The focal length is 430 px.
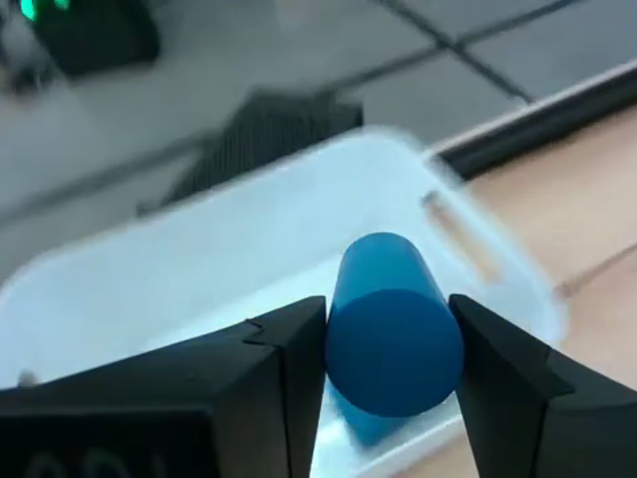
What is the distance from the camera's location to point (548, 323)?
14.7 cm

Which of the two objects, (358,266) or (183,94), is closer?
(358,266)

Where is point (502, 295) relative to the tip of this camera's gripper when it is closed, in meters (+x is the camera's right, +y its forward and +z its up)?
(0.062, 0.071, -0.004)

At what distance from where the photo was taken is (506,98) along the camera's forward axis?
170.9cm

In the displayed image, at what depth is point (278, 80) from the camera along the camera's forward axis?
204.0 cm

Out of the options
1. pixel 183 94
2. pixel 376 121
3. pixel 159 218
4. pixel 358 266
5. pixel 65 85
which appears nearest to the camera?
pixel 358 266

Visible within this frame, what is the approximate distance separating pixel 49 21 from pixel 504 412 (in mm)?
2729

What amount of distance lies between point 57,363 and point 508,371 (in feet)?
0.649

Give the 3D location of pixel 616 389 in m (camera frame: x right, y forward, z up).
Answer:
(0.043, 0.059, -0.022)

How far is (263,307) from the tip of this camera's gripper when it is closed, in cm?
15.8

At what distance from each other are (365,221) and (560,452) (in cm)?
20.6

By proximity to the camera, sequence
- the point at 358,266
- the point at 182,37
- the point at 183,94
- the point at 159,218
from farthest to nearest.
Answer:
the point at 182,37 → the point at 183,94 → the point at 159,218 → the point at 358,266

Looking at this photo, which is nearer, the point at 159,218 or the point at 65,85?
the point at 159,218

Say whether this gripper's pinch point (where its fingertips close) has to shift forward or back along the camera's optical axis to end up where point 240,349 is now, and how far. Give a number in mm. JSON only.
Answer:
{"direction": "back", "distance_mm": 43}

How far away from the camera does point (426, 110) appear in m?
1.734

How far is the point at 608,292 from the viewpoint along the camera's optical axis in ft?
0.762

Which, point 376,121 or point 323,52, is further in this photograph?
point 323,52

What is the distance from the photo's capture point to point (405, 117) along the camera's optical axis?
172.2 centimetres

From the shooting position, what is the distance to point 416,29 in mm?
2157

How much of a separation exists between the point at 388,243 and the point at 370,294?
38 millimetres

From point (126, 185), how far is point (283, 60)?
39.00 inches

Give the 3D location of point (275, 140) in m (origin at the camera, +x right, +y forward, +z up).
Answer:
(-0.078, 0.798, 0.182)

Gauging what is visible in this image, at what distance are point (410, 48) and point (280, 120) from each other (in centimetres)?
148.6

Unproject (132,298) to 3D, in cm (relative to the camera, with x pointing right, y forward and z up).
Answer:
(-9.3, 22.0, -3.0)

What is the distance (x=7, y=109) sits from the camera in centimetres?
218.1

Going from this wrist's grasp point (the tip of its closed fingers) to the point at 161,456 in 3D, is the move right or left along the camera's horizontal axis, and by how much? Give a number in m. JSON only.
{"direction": "left", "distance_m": 0.030}

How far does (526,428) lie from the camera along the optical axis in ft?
0.207
